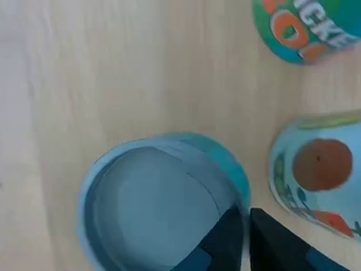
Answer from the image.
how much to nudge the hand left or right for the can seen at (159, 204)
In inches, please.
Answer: left: 1.3
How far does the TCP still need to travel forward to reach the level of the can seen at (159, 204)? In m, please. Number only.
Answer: 0.012
